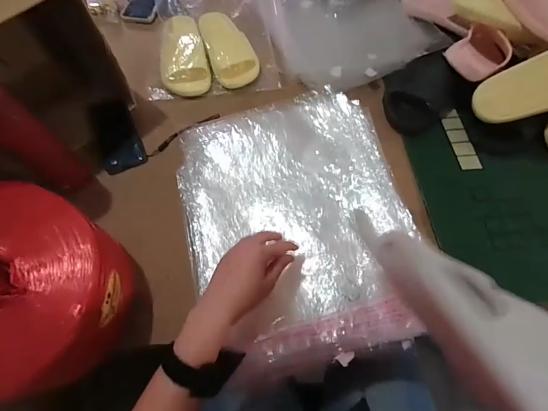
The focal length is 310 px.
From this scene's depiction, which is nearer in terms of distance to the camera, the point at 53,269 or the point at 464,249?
the point at 53,269

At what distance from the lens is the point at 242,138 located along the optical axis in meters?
0.556

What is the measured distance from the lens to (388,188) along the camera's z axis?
509 millimetres

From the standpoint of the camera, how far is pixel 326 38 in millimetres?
712

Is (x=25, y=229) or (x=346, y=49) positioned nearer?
(x=25, y=229)

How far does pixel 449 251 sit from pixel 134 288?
0.511 metres

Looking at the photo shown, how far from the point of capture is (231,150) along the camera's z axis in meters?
0.549

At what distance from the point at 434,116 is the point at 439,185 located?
15.4 centimetres

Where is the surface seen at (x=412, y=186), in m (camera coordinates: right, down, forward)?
(0.259, -0.037, 0.580)

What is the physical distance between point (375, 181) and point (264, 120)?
0.226m

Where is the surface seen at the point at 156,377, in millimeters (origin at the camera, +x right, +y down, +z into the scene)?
(-130, 191, 350)

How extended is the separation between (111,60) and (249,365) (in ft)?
1.880

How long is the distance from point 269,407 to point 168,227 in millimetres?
416

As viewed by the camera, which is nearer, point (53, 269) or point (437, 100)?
point (53, 269)

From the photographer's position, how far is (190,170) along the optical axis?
0.554 metres

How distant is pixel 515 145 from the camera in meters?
0.587

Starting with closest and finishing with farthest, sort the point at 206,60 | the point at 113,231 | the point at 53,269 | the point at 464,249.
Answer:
the point at 53,269
the point at 464,249
the point at 113,231
the point at 206,60

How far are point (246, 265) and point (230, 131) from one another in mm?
278

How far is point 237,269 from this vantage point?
1.236 feet

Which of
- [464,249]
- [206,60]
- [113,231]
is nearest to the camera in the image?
[464,249]

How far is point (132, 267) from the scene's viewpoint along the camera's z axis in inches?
19.57

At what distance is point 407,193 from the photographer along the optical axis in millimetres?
577

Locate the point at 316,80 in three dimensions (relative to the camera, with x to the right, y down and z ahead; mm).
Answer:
(92, -275, 672)
